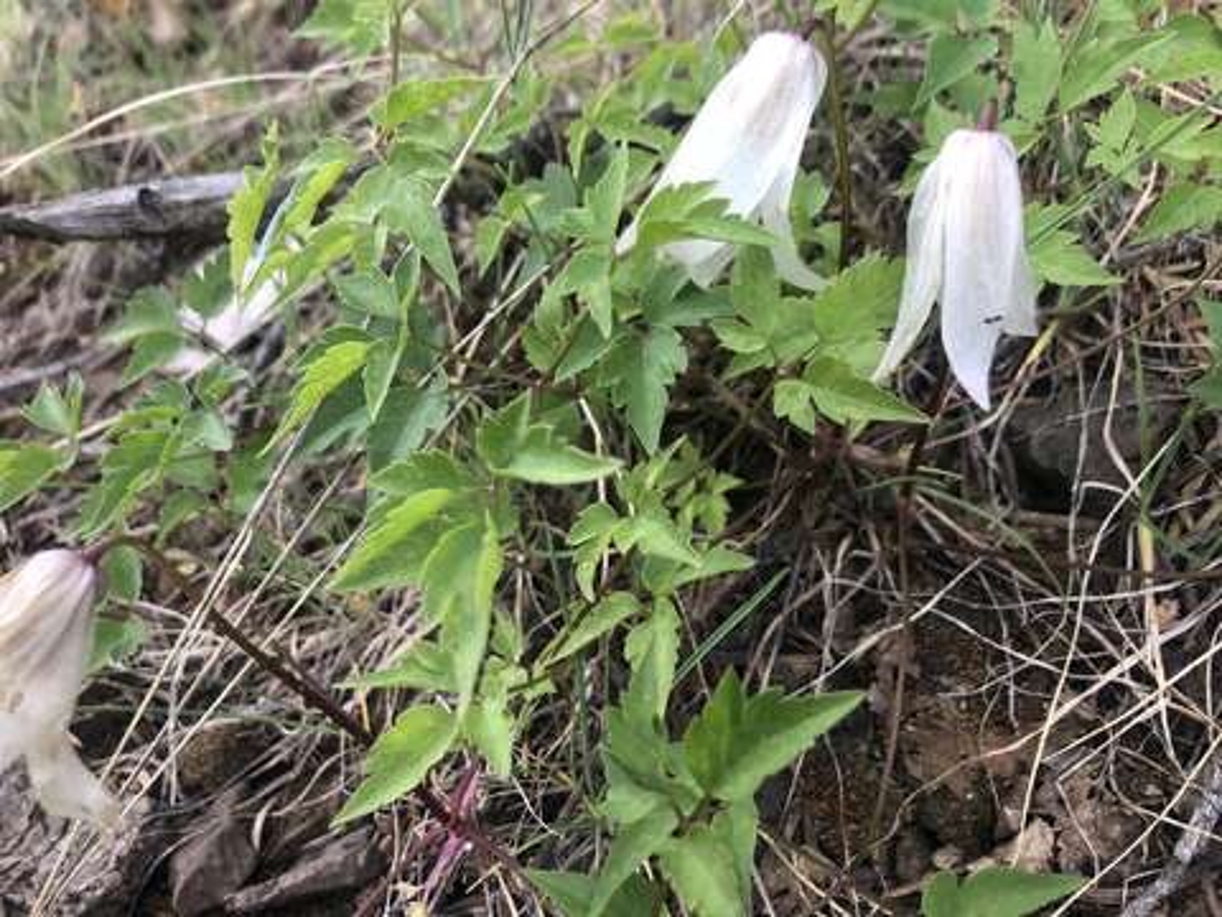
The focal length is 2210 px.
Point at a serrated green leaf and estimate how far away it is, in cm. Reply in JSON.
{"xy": [464, 599], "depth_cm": 32.8}
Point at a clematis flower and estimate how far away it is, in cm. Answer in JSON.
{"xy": [966, 258], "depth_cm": 35.2}
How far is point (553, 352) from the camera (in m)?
0.381
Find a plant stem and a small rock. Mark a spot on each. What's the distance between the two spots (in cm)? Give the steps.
Plant stem: pixel (907, 599), depth ≈ 39.1 cm
Small rock: pixel (1083, 441), depth ≈ 41.1 cm
Gap in the image plane ≈ 4.5 cm
Depth gap = 41.1 - 39.1 = 2.0 cm
Total distance = √(gap in the image plane² + depth gap²) = √(4.5² + 2.0²) = 4.9 cm
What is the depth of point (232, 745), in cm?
42.5
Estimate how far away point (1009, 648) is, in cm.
39.6
